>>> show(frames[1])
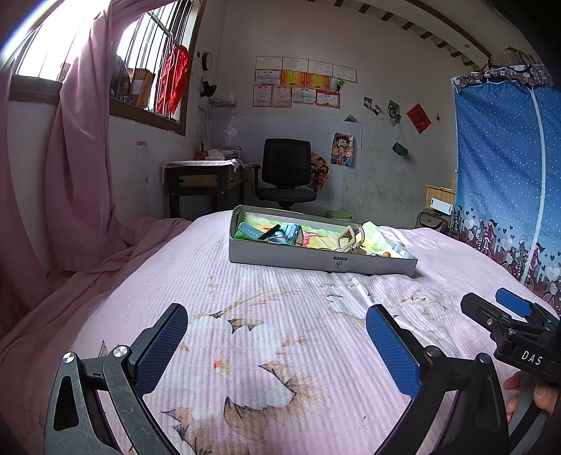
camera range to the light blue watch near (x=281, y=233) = 0.33 metres
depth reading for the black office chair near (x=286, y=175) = 1.97 metres
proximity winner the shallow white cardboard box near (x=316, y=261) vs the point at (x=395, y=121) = The shallow white cardboard box near (x=316, y=261)
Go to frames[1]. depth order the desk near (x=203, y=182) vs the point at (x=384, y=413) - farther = The desk near (x=203, y=182)
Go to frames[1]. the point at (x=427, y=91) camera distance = 1.84 metres
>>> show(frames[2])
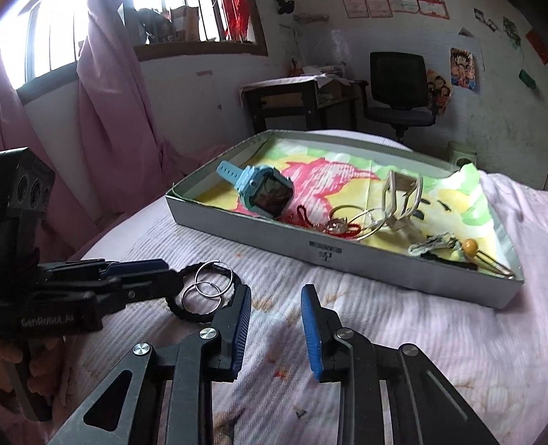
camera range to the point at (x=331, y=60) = 1.53 metres
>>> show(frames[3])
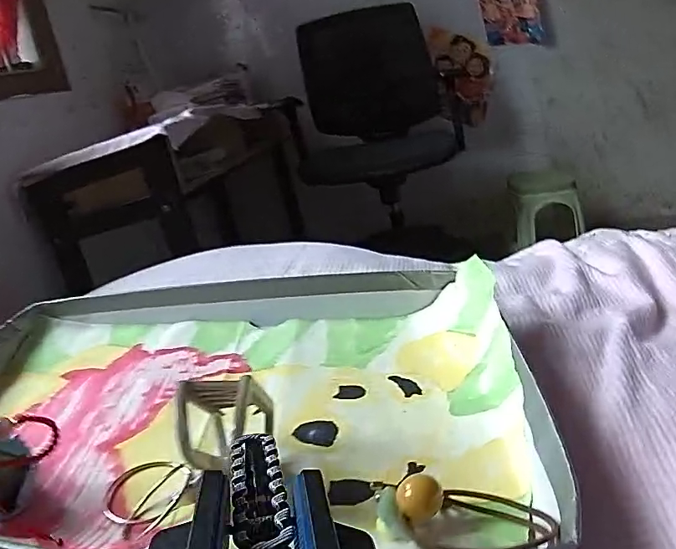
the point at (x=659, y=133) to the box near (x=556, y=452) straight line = 2.27 metres
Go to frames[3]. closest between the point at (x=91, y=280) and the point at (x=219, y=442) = The point at (x=219, y=442)
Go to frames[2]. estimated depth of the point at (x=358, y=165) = 0.31 metres
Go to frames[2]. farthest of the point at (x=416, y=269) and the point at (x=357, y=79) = The point at (x=357, y=79)
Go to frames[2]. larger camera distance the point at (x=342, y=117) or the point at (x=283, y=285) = The point at (x=342, y=117)
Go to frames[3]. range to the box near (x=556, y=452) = 0.18 metres
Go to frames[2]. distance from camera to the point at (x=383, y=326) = 0.12 metres
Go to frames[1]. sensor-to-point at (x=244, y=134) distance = 2.04 metres
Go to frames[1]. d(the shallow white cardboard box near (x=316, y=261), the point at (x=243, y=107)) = 2.23 metres
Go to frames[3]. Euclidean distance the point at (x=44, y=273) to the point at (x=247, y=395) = 1.09 metres
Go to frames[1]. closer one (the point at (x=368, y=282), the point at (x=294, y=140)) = The point at (x=368, y=282)
